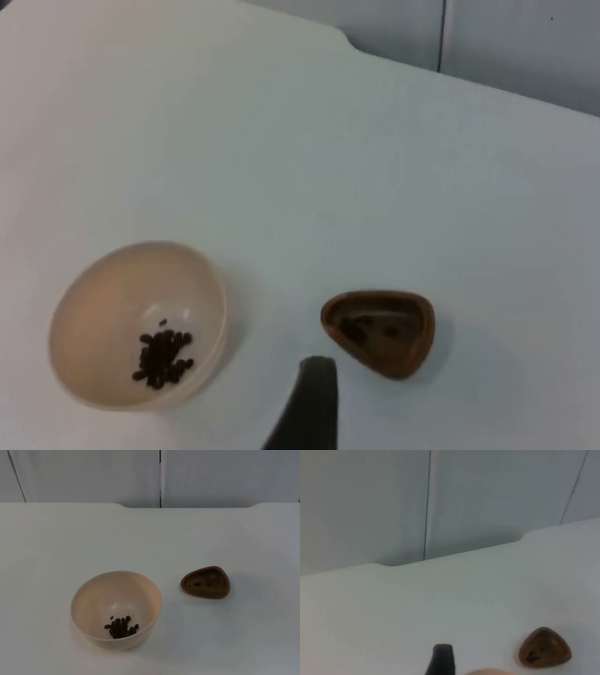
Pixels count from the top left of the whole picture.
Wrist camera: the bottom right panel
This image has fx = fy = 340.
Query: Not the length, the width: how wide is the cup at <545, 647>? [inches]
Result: The cup at <545, 647>: about 3.3 in.
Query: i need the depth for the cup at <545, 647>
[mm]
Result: Maybe 583 mm.
